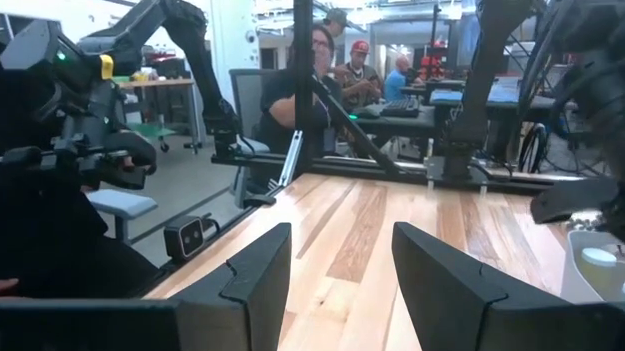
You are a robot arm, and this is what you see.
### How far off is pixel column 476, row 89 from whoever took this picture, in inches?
23.7

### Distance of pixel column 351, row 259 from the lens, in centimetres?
43.9

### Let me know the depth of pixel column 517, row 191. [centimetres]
67.2

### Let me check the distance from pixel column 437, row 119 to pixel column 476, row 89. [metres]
0.544

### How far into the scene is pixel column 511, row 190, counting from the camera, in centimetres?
67.5

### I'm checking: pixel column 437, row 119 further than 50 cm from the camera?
yes

